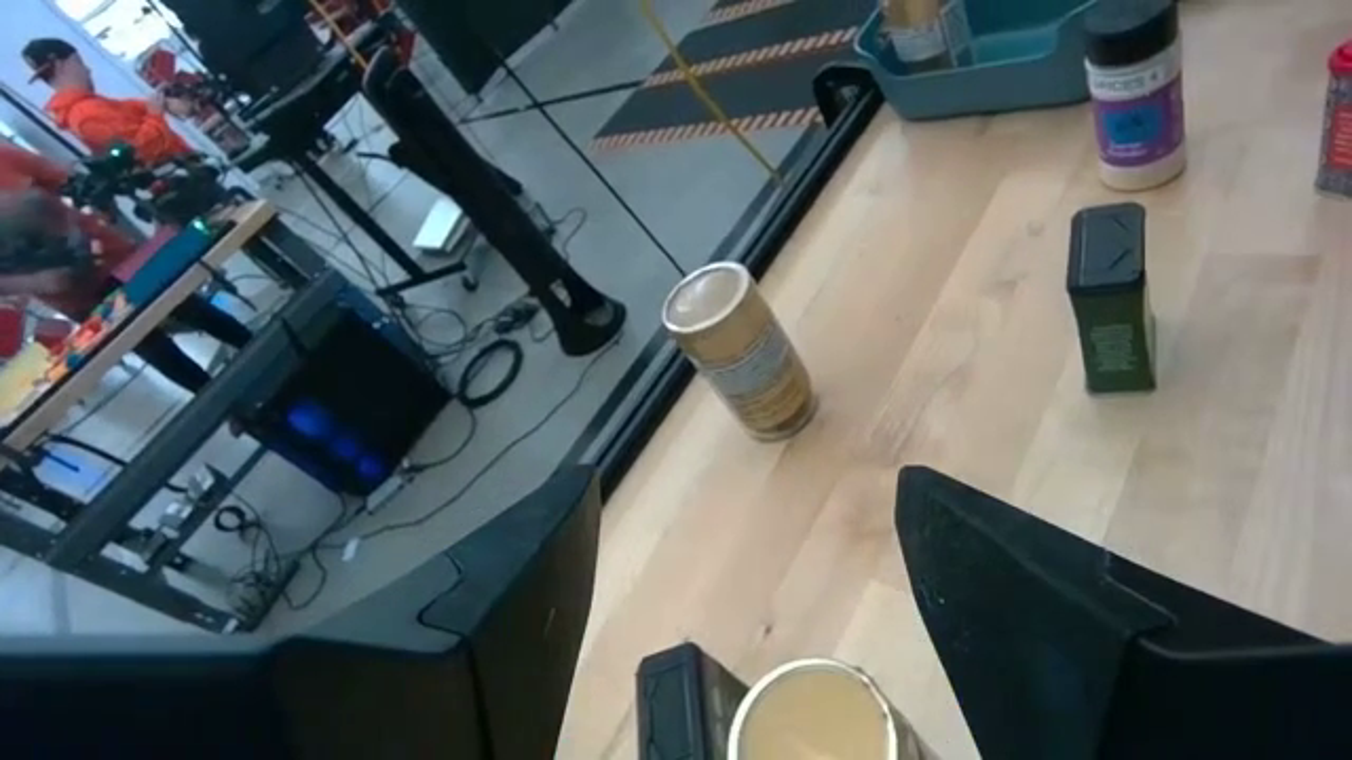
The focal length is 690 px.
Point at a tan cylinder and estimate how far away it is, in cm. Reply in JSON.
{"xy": [721, 319], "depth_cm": 38.3}
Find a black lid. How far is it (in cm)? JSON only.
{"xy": [1120, 43], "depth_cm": 37.6}
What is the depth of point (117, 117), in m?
2.273
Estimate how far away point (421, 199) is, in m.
3.451
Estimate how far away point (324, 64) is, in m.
2.546
